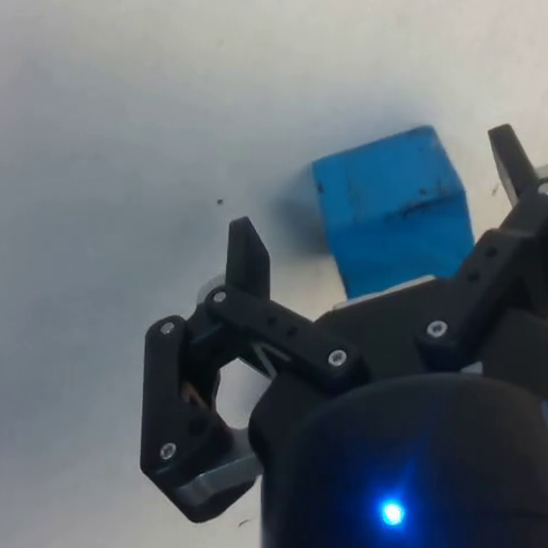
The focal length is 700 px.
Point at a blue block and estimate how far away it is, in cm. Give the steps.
Position in the image: (393, 207)
Endpoints: (323, 228), (464, 193)
Size in the image = sqrt((464 - 323)^2 + (228 - 193)^2) = 145 px
True size ≈ 4.9 cm
Depth = focal length * true size / size in the image = 700 * 4.9 / 145 = 23.7 cm
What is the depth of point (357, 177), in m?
0.26
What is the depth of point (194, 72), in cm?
25.7
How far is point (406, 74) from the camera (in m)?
0.26
